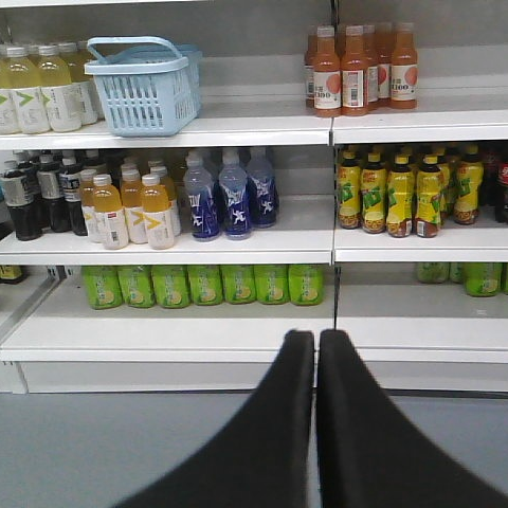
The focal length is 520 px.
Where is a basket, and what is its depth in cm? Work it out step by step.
Pixel: (144, 86)
Opposite edges: (96, 87), (192, 85)
Span in pixels = √((192 − 96)² + (87 − 85)²) = 96 px
True span ≈ 20.9 cm
Distance from the camera = focal length × true span ÷ span in pixels = 520 × 20.9 ÷ 96 = 113.2 cm
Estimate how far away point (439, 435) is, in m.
1.255
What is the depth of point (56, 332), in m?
1.443
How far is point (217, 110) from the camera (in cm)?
138.0
